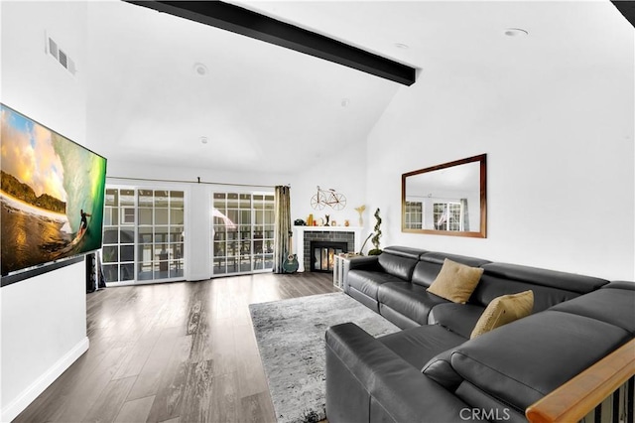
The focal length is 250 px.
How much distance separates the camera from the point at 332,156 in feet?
18.0

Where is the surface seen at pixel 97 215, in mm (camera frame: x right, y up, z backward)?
(-2115, -43, -2443)

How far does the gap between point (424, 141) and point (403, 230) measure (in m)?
1.41

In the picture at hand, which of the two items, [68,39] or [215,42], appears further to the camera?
[215,42]

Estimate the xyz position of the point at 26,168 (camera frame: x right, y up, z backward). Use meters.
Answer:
(-1.74, 0.26, -1.52)

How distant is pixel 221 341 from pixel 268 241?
3301mm

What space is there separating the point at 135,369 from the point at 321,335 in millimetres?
1640

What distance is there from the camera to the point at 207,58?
291 centimetres

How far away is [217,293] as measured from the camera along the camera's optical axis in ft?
13.5

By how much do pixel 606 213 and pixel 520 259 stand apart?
80 centimetres

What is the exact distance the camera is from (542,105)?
2465 millimetres

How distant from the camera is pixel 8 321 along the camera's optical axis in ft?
5.10

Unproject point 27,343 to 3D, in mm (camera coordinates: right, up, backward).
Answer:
(-1953, -885, -1709)

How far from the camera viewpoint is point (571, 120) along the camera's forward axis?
7.43ft

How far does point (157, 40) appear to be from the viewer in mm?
2617

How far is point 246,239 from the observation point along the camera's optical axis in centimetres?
558

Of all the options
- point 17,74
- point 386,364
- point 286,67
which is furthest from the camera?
point 286,67

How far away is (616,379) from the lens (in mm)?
683

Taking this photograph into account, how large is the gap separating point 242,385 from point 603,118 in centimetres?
356

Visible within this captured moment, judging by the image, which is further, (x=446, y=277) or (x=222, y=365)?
(x=446, y=277)

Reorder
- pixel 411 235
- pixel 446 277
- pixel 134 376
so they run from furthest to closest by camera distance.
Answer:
pixel 411 235 → pixel 446 277 → pixel 134 376

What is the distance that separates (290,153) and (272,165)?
0.56m
